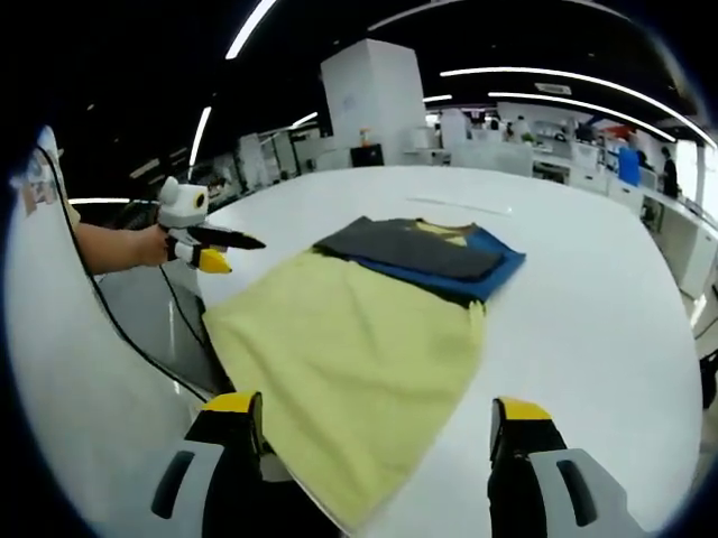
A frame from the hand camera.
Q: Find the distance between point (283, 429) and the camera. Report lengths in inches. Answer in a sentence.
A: In this image, the depth of point (283, 429) is roughly 6.2 in.
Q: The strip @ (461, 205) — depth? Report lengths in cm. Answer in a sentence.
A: The strip @ (461, 205) sits 52.5 cm from the camera.
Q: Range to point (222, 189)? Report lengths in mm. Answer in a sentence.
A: The camera sees point (222, 189) at a depth of 4456 mm.
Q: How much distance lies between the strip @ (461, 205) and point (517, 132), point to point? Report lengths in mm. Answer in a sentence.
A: The distance of the strip @ (461, 205) from point (517, 132) is about 5961 mm.
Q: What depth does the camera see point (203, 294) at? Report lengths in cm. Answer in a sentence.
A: Point (203, 294) appears at a camera distance of 39.6 cm.
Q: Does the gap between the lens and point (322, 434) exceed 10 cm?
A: Yes
